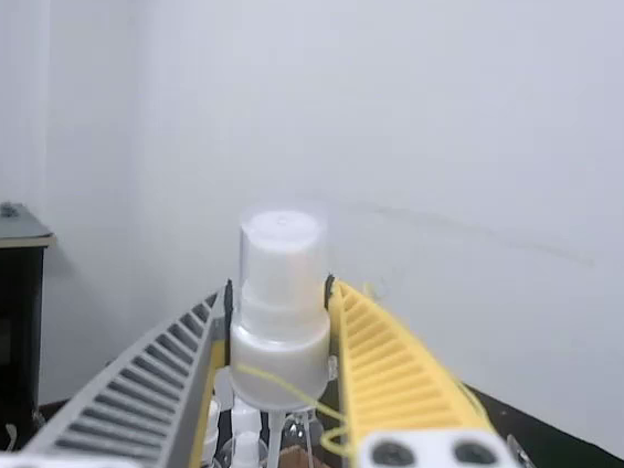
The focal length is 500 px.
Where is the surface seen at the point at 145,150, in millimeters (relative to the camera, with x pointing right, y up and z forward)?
(-379, 190, 1123)

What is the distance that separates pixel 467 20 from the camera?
0.588 m

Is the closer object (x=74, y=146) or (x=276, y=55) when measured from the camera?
(x=276, y=55)

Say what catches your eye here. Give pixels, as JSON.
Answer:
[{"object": "loose yellow thread", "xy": [283, 383]}]

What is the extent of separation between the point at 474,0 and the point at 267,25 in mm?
355

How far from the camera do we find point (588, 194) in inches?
20.67

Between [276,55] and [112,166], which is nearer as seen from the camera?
[276,55]

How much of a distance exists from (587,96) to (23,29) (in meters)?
1.094

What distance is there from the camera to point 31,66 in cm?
107.9

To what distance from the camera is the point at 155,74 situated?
3.496ft

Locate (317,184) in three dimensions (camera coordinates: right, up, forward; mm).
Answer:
(8, 76, 772)

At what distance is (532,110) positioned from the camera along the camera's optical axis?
21.69 inches

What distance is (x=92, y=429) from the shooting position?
0.264 ft

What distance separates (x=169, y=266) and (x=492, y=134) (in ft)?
2.439

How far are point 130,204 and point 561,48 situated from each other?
965 millimetres

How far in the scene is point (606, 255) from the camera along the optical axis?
0.520 m

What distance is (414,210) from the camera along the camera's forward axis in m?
0.661

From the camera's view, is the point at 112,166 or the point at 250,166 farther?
the point at 112,166
